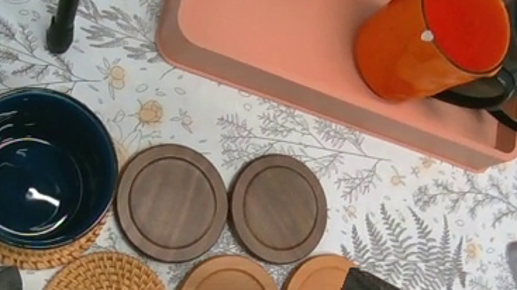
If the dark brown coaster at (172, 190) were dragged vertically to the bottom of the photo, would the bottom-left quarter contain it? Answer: yes
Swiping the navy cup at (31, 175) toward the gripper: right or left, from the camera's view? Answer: right
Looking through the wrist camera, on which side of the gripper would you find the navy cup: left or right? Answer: left
